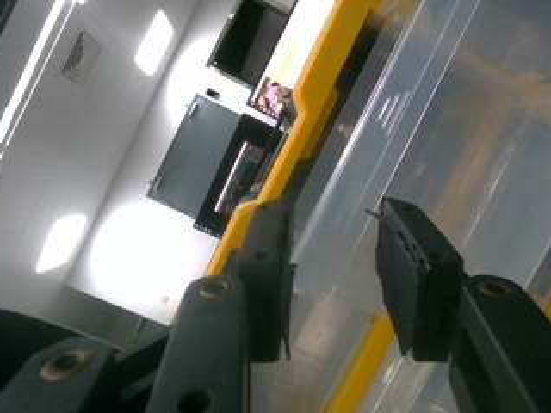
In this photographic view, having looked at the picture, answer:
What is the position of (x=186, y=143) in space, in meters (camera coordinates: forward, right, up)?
(4.487, -1.040, 0.742)

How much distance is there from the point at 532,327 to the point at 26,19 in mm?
3218

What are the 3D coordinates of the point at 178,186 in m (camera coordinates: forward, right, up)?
(4.502, -1.143, 0.234)

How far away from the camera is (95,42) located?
329.8cm

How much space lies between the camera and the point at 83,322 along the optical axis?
4814mm

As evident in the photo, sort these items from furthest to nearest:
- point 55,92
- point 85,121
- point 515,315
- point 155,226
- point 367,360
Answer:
point 155,226 > point 85,121 > point 55,92 > point 367,360 > point 515,315

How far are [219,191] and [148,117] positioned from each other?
3.233m

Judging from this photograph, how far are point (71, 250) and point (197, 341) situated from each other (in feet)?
16.403

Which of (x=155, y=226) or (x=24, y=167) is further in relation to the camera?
(x=155, y=226)

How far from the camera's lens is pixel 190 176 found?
4495 mm

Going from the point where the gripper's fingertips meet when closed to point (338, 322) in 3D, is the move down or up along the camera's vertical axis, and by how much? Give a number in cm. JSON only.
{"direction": "down", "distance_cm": 6.1}

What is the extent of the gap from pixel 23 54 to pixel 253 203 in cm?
310.8

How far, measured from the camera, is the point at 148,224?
4.596 metres

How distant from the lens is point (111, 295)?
15.127ft

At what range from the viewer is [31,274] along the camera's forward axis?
391.8 cm

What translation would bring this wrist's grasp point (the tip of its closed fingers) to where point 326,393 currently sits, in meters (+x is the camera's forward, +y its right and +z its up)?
(0.110, 0.014, -0.105)

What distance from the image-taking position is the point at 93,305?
479.7 centimetres

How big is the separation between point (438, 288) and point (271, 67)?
5.707ft

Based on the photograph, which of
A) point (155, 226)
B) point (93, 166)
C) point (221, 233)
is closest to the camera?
point (221, 233)

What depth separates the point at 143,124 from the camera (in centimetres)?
459.3

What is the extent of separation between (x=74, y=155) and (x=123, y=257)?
1.403 m

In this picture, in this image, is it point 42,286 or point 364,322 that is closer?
point 364,322

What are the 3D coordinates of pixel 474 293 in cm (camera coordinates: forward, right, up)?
(6.9, 3.8, -1.7)

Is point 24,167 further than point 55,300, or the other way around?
point 55,300

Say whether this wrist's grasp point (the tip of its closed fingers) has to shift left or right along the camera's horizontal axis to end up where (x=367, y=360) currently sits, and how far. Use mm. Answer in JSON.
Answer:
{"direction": "right", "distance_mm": 37}

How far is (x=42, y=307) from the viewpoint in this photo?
14.347 ft

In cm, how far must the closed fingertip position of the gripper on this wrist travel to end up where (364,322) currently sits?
12.6
